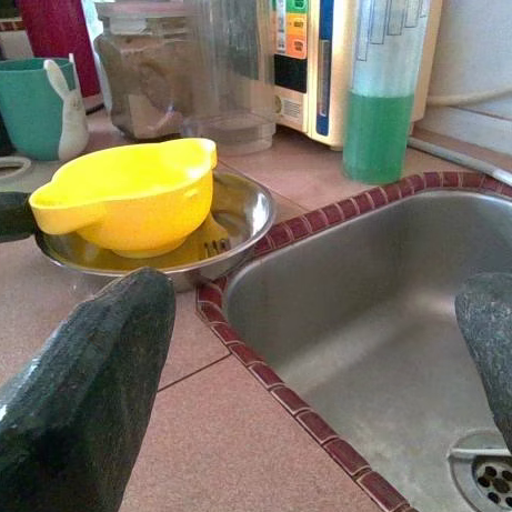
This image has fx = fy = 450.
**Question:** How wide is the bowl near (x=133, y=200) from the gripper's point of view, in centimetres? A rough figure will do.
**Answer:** 11cm

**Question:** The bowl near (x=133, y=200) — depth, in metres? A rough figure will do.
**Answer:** 0.28m

